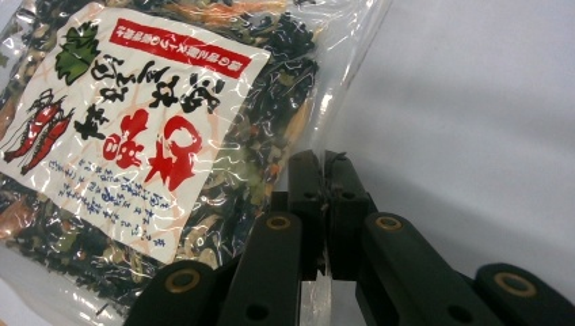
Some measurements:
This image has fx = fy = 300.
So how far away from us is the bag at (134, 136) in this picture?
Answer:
15.5 cm
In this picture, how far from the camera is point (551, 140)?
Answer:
12.5 cm
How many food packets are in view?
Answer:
One packet.
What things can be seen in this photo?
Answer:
A clear plastic packet of dark dried food with a printed label, and a black gripper, against a pale surface.
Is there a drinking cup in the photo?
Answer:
No, there is no drinking cup in view.
